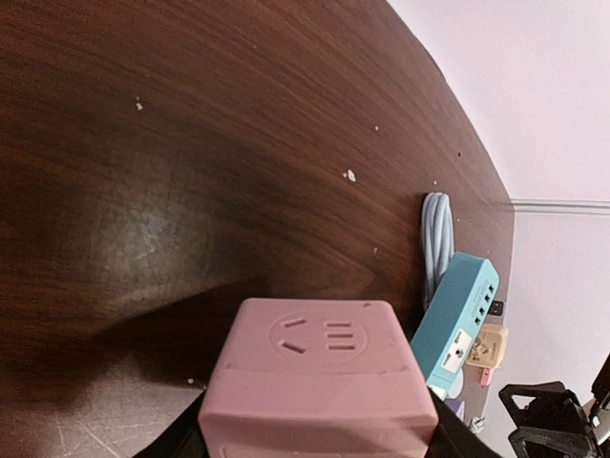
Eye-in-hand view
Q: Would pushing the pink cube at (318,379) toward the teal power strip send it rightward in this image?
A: yes
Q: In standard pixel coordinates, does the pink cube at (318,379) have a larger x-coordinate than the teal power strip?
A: no
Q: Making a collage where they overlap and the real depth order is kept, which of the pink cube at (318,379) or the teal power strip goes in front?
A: the pink cube
